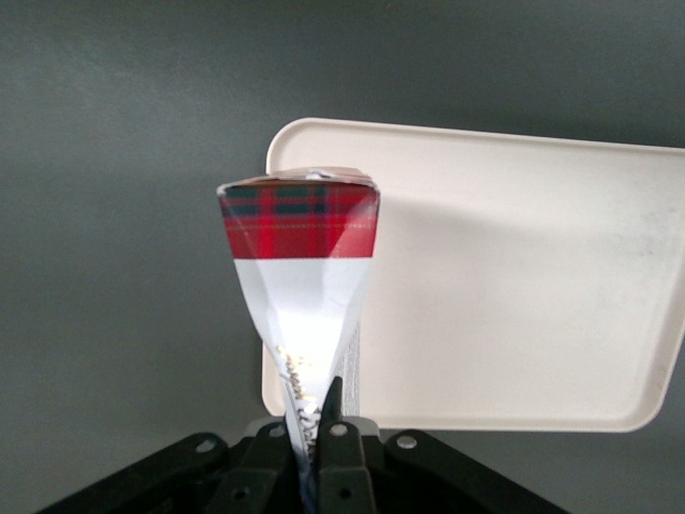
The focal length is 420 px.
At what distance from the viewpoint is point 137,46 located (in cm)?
29.7

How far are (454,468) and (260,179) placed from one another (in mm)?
93

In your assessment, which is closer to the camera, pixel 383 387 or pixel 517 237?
pixel 517 237

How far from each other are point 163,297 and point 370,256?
0.907 feet

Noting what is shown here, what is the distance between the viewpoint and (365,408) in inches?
14.97

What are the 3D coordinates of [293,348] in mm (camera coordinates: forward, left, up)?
(119, 15, -25)

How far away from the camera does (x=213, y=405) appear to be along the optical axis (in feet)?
1.230

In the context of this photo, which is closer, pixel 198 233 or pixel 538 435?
pixel 198 233

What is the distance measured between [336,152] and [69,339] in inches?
10.86

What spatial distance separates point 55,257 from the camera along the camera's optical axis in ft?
1.091

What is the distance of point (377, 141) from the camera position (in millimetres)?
322

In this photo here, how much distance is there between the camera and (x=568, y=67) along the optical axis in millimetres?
318

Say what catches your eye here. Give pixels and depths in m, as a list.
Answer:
- cream-white tray (514, 289): 0.360 m
- red cookie box (301, 252): 0.117 m

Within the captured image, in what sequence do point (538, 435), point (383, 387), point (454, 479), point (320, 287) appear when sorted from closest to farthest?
point (454, 479) < point (320, 287) < point (383, 387) < point (538, 435)

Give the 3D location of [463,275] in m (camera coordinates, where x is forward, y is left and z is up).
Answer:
(0.354, -0.101, -0.011)

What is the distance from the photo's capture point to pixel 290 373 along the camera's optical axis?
120 mm

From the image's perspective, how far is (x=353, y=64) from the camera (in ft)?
1.011

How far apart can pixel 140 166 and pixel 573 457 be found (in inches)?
18.84
